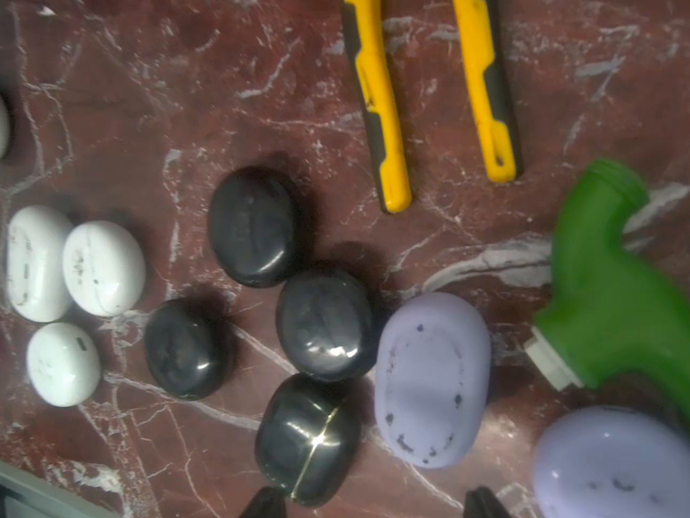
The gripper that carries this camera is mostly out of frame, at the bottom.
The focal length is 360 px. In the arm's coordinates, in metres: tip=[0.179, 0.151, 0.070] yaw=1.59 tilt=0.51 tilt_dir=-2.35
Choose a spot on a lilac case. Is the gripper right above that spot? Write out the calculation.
Lilac case: at (430, 378)
Where the gripper would land: (411, 438)
Offset right in the picture ≈ 0.006 m
Offset up in the picture ≈ 0.022 m
Picture right, in the arm's axes = (cos(yaw), sin(yaw)) = (cos(1.59), sin(1.59)) = (-0.019, 1.000)
Picture up, in the arm's axes = (-sin(yaw), cos(yaw)) = (-1.000, -0.019)
Move = offset right * picture right + offset up * picture up = 0.006 * (-0.019, 1.000) + 0.022 * (-1.000, -0.019) = (-0.022, 0.006) m
New position = tip + move = (0.179, 0.151) + (-0.022, 0.006) = (0.157, 0.157) m
Distance to move = sqrt((-0.022)^2 + 0.006^2) = 0.023 m
Lined up (within 0.02 m)? 0.023 >= 0.02, so no
